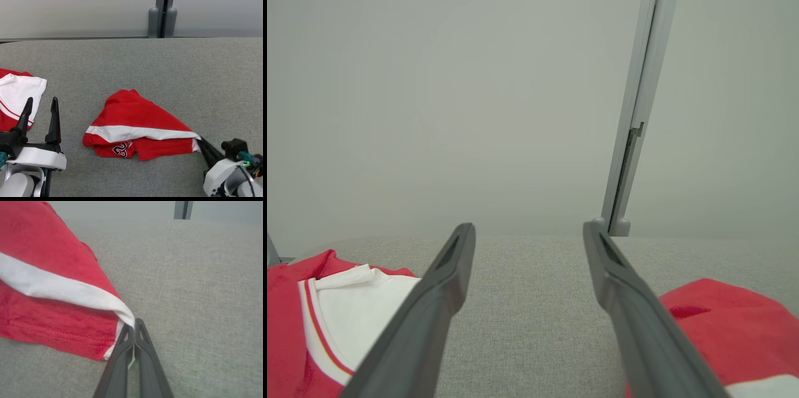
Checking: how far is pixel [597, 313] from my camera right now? approx. 11.0 inches
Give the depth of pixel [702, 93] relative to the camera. approx. 25.0 inches
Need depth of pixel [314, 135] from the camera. approx. 25.8 inches
